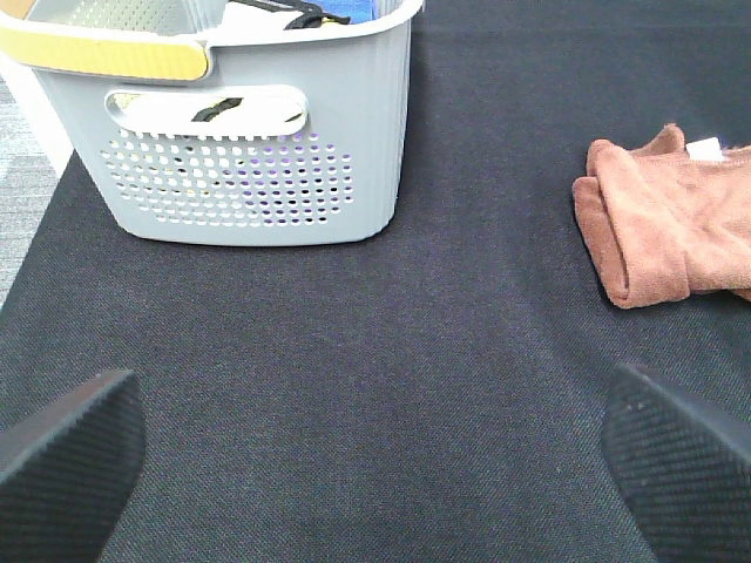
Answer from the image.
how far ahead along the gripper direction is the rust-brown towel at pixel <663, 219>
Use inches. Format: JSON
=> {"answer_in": 11.2}
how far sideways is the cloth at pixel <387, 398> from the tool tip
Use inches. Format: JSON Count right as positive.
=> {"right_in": 0.5}
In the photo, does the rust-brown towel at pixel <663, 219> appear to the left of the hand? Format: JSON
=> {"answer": false}
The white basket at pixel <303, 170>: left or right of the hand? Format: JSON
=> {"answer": "left"}
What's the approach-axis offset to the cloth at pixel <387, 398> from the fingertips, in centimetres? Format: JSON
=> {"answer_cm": 21.1}
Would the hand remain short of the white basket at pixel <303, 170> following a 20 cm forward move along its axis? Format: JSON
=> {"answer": true}
